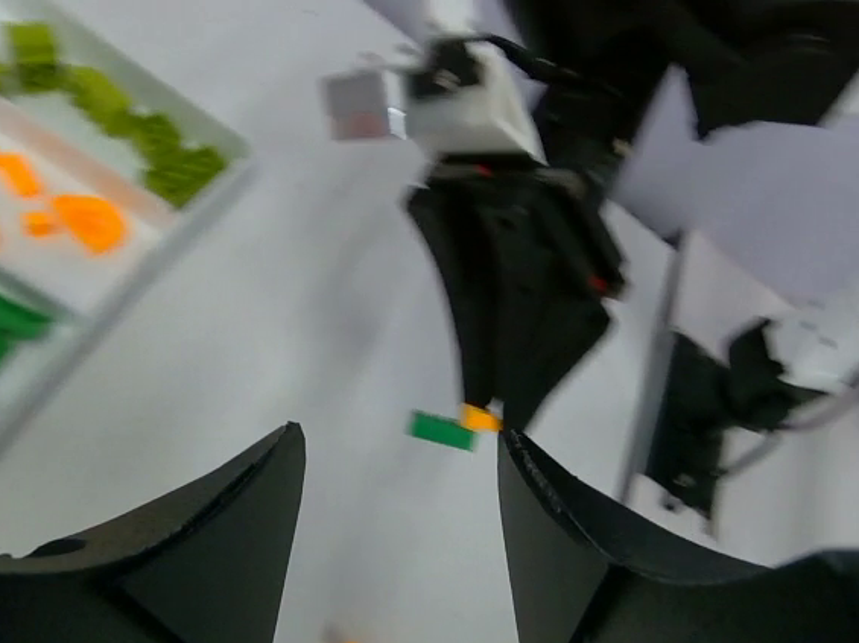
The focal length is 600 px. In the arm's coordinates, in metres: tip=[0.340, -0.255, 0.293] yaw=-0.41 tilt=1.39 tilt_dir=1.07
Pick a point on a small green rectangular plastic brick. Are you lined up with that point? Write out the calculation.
Small green rectangular plastic brick: pixel (435, 429)
Spot straight below the gripper: (219, 584)
Offset right in the image ≈ 0.064 m
Offset up in the image ≈ 0.053 m
Image right, in the arm's axes = (cos(yaw), sin(yaw)) = (cos(-0.41), sin(-0.41)) = (0.917, -0.399)
Image up, in the arm's axes = (-sin(yaw), cos(yaw)) = (0.399, 0.917)
Move = offset right · image right + offset up · image up = 0.064 · (0.917, -0.399) + 0.053 · (0.399, 0.917) = (0.080, 0.023) m
Target = tip + move = (0.340, -0.255) + (0.080, 0.023) = (0.420, -0.232) m
Distance to move = √(0.080² + 0.023²) = 0.083 m
Lined up (within 0.02 m)? 0.083 ≥ 0.02, so no
